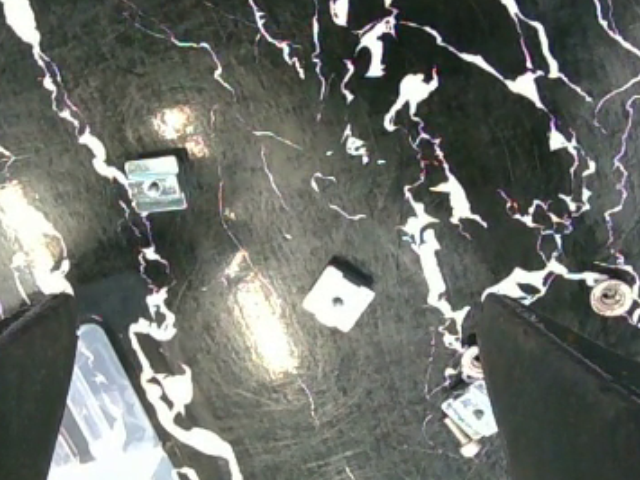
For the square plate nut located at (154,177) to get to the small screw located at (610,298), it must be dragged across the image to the right.
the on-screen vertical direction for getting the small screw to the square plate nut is up
